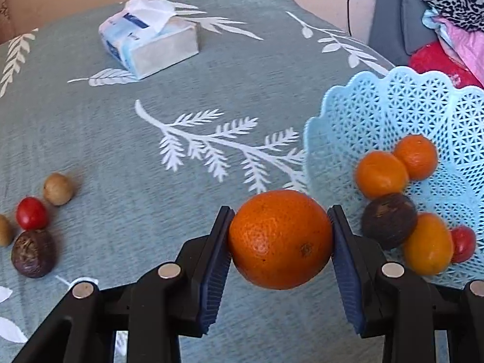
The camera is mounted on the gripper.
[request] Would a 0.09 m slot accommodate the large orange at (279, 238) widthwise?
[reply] yes
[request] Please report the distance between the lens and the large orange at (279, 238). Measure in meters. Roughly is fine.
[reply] 0.09 m
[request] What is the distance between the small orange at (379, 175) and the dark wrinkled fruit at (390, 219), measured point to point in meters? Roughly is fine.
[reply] 0.04 m
